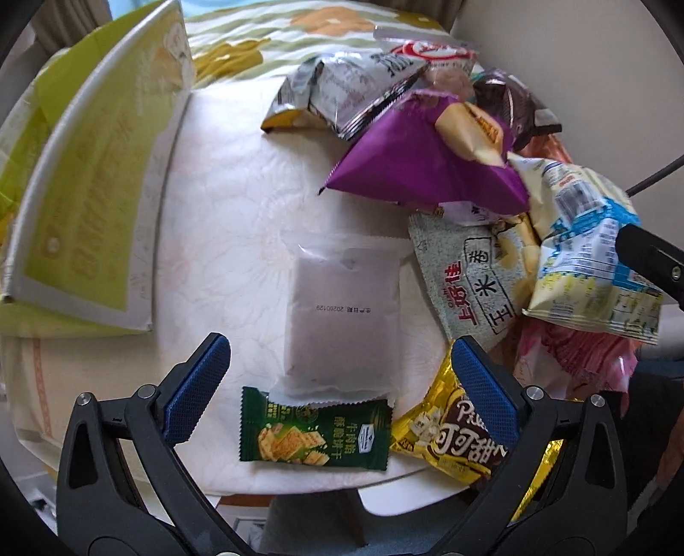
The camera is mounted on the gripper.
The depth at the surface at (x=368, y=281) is 16 centimeters.
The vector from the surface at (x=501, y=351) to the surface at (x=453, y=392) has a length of 6 centimeters.
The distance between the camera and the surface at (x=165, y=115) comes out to 17 centimeters.
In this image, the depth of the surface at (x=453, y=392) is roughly 13 centimeters.
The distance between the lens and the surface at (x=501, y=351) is 16 centimeters.
